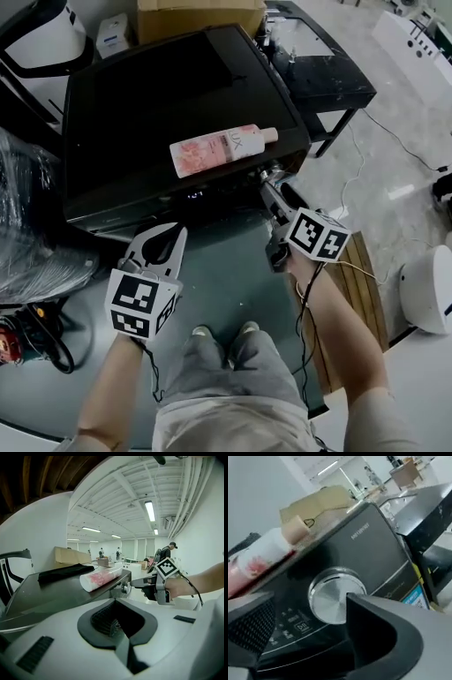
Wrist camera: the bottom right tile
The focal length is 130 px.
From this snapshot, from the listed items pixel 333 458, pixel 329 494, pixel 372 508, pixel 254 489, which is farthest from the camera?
pixel 333 458

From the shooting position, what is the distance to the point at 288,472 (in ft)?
3.814

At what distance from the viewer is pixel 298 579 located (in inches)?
5.59

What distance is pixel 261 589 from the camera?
0.136 meters

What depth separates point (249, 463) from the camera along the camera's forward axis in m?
0.941

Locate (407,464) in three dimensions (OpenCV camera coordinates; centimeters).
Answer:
(217.9, -284.7, 294.3)

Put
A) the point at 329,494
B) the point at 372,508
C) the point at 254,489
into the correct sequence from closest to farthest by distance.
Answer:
the point at 372,508 → the point at 329,494 → the point at 254,489

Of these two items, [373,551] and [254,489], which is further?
[254,489]

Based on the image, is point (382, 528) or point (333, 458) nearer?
point (382, 528)

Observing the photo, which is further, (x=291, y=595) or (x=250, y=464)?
(x=250, y=464)

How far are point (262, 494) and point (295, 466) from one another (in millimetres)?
818

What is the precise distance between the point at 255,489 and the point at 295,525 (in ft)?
5.145

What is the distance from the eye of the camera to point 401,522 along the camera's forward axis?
68.4 centimetres

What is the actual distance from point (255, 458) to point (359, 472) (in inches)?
185.91

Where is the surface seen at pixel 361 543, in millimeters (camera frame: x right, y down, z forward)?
(25, -27, 146)

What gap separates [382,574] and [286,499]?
5.017 feet

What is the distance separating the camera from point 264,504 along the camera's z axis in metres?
1.221

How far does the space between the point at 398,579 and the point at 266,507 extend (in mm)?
1587

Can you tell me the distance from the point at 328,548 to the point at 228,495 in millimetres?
1765

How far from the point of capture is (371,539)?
0.148m

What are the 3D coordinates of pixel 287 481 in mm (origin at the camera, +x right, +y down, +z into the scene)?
(-602, -1004, 1201)

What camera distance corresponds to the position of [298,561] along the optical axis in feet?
0.445

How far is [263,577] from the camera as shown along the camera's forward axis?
0.157 m
